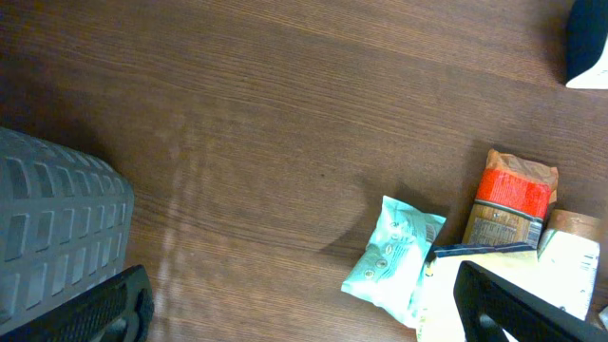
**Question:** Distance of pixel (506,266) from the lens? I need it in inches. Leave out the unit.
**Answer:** 12.1

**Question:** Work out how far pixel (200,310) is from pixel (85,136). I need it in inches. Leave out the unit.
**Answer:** 9.8

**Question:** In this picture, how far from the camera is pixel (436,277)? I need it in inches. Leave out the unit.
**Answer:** 12.0

